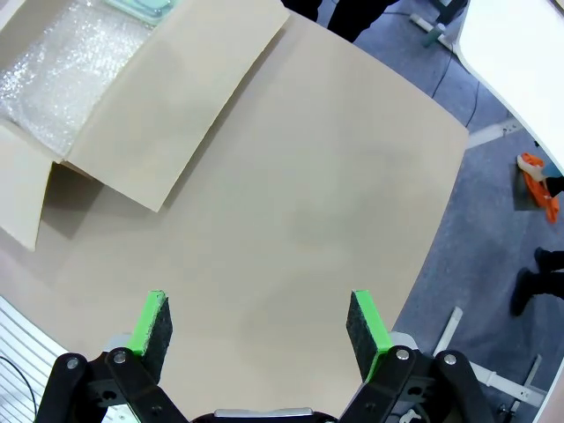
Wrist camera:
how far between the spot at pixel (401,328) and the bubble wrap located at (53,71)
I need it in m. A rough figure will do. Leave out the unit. 1.55
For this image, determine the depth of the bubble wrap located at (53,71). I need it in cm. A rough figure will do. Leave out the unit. 35
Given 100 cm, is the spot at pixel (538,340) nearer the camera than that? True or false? False
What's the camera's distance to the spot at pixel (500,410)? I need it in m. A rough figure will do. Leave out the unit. 1.46
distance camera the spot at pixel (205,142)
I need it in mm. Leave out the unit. 393
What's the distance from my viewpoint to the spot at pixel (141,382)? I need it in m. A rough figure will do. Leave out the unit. 0.08
